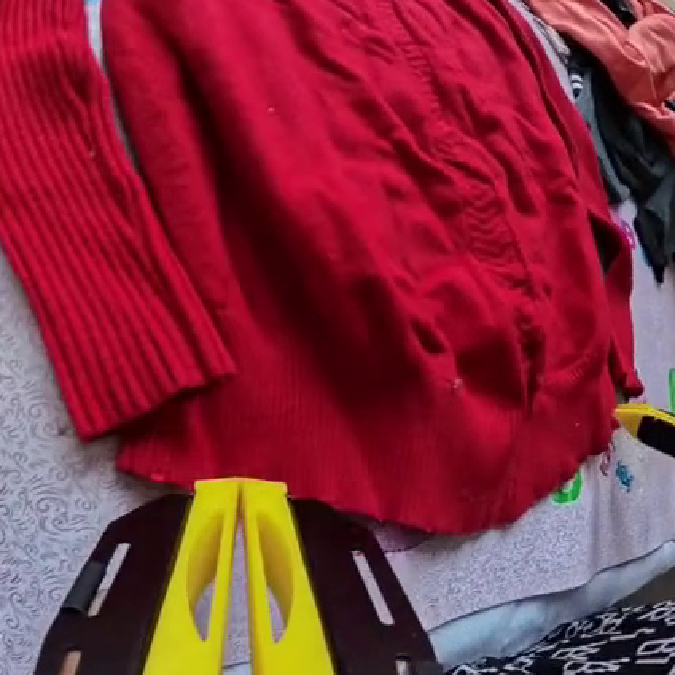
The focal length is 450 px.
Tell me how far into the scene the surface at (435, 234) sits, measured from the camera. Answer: 0.317 m
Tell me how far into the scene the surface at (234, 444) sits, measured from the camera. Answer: 0.193 m
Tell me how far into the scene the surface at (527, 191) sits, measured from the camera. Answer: 0.395 m
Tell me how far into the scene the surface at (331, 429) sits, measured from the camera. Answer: 0.223 m
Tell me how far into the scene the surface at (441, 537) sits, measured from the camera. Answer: 0.264 m
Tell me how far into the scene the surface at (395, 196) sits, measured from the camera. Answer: 0.305 m
